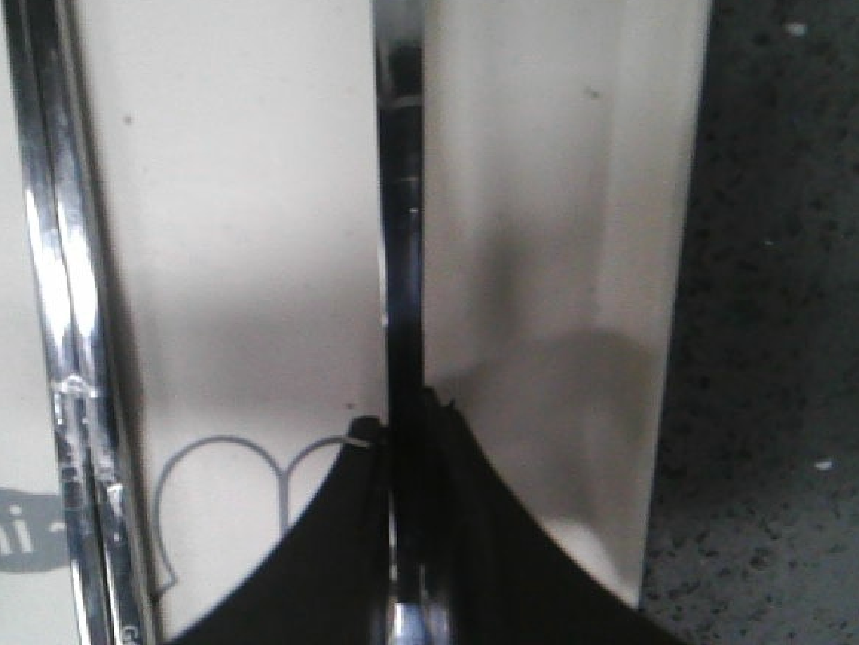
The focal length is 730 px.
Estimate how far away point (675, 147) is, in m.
0.118
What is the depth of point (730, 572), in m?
0.138
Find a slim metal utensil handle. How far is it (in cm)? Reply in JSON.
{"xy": [112, 604], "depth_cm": 14.0}
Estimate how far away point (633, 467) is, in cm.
13.2
